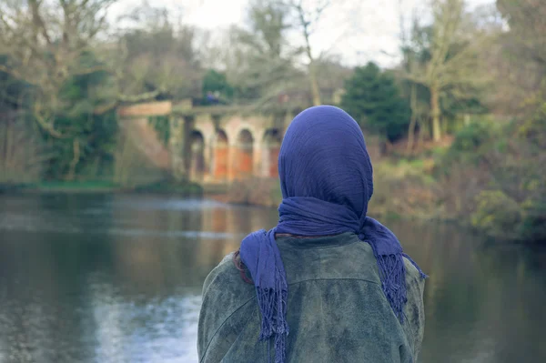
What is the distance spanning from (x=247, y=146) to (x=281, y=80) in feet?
40.9

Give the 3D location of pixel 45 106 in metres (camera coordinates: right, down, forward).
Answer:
(-10.70, -3.50, 33.59)

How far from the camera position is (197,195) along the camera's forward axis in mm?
35188

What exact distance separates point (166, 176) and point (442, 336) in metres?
32.7

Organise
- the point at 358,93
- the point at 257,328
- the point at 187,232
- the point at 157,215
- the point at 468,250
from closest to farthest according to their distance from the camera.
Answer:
the point at 257,328 → the point at 468,250 → the point at 187,232 → the point at 157,215 → the point at 358,93

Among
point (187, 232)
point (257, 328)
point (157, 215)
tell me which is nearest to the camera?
point (257, 328)

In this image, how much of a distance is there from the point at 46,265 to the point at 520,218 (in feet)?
31.9

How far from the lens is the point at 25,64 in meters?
30.3

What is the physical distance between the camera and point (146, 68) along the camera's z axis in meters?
36.8

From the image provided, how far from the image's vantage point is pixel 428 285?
10.6 m

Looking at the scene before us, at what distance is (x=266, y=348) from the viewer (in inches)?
69.5

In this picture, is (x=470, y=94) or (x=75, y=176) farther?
(x=75, y=176)

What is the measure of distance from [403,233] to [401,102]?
14241 millimetres

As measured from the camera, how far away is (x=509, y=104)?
15.3 meters

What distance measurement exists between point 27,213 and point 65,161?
16945mm

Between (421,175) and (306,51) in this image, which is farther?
(306,51)

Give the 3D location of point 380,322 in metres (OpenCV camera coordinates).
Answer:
(0.27, 0.36, 1.80)

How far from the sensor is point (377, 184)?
22.4m

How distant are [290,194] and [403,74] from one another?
99.1 ft

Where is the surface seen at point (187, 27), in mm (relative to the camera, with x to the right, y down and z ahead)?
(-6446, -11651, 54219)

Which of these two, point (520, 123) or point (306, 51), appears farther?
point (306, 51)

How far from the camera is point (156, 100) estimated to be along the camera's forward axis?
4166 cm

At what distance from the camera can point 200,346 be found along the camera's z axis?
6.08ft
